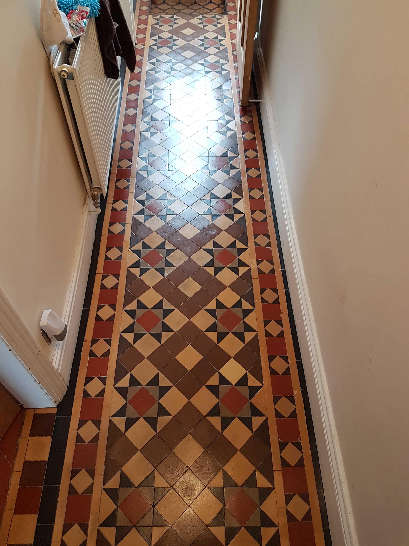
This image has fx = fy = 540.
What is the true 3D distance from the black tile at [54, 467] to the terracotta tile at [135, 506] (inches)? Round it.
10
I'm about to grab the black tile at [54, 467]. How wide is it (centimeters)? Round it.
4
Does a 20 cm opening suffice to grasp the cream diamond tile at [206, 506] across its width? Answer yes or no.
Yes.
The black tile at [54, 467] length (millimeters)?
103
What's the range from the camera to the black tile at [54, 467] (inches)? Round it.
61
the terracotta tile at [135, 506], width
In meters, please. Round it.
0.08
